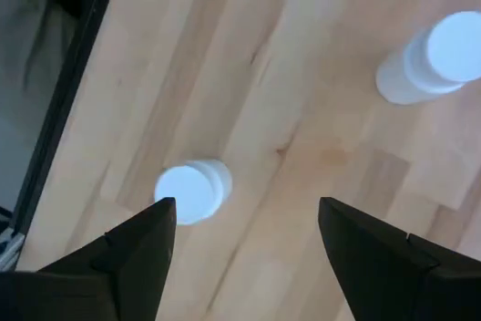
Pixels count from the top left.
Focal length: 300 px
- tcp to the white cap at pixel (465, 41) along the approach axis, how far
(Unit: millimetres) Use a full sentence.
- The forward offset of the white cap at pixel (465, 41) from the gripper's fingertips along the gripper's axis is 67 mm.
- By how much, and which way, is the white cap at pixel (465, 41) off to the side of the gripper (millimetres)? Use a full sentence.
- The lateral move that lines the hand up with the white cap at pixel (465, 41) is 113 mm right.
